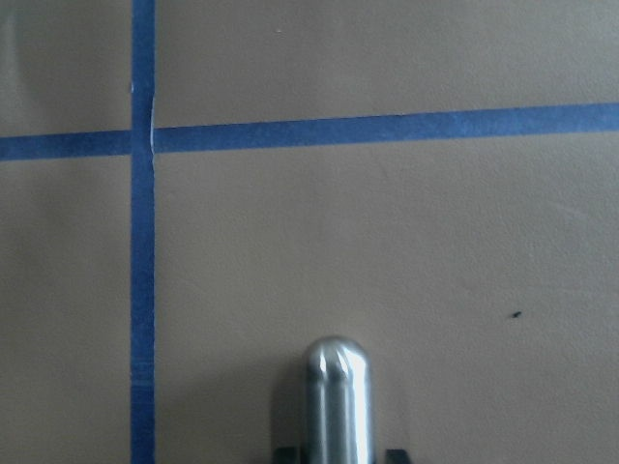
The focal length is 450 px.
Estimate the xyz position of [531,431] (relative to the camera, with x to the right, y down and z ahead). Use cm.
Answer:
(7.5, 6.7, 15.2)

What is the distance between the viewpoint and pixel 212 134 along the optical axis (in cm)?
17.2

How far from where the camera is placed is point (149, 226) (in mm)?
174

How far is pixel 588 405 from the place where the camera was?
5.92 inches

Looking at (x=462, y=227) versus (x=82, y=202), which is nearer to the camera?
(x=462, y=227)

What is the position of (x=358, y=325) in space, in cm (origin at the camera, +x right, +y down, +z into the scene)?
(1.7, 3.2, 16.0)

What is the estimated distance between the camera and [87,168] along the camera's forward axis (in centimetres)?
17.9

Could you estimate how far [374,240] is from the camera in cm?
16.1

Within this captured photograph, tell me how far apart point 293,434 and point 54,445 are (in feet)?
0.312

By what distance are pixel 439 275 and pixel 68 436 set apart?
15.5 centimetres

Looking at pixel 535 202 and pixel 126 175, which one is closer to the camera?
pixel 535 202

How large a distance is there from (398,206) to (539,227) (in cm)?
4.8

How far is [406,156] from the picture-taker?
16.2cm

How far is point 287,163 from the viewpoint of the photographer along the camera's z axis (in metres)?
0.168

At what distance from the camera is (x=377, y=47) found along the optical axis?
0.165 metres

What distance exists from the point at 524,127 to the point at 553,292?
0.058 m

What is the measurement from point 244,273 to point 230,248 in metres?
0.010

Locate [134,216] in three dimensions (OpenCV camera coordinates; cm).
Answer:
(-6.8, -0.7, 17.5)

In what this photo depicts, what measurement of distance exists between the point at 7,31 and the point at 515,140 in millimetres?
207

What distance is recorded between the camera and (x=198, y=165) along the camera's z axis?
0.172m
